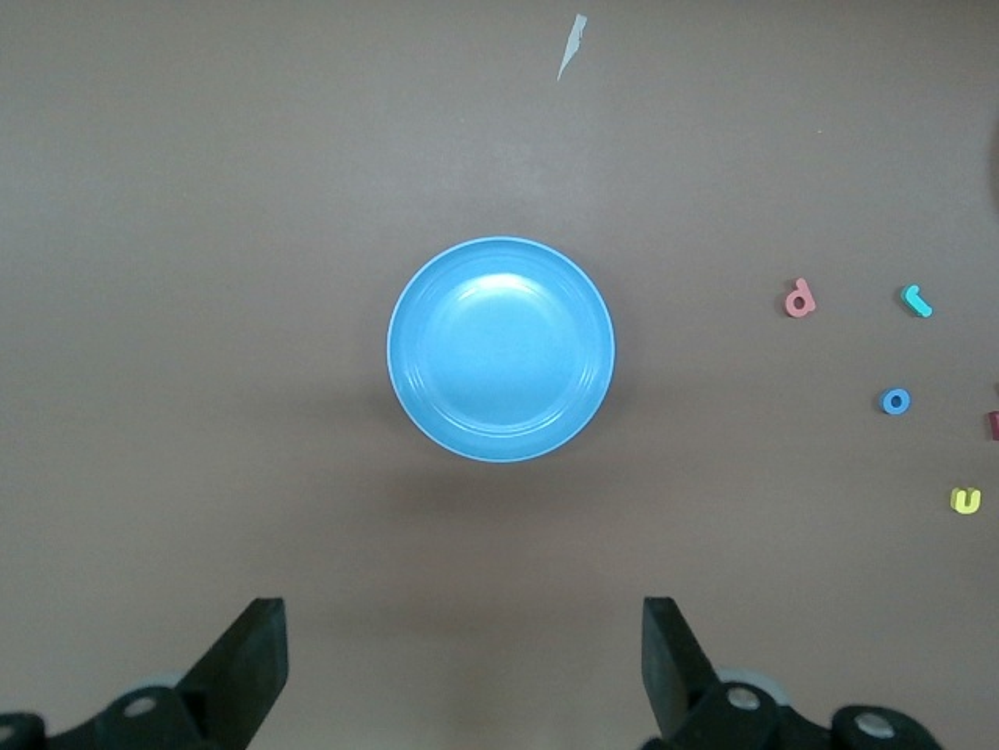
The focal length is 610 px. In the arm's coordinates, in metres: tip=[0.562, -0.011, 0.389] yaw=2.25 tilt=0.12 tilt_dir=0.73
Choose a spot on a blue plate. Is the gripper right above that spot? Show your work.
Blue plate: at (501, 332)
Going straight down, the gripper lands at: (490, 360)
Gap right in the image ≈ 0.010 m
Gap up in the image ≈ 0.025 m
Image right, in the arm's axes = (cos(yaw), sin(yaw)) = (cos(2.25), sin(2.25)) = (-0.628, 0.778)
Image up, in the arm's axes = (-sin(yaw), cos(yaw)) = (-0.778, -0.628)
Move = gap right · image right + gap up · image up = 0.010 · (-0.628, 0.778) + 0.025 · (-0.778, -0.628) = (-0.026, -0.008) m
New position = tip + move = (0.562, -0.011) + (-0.026, -0.008) = (0.536, -0.019) m
Length of the move = √((-0.026)² + (-0.008)²) = 0.027 m
Lined up (within 0.02 m)? 0.027 ≥ 0.02, so no
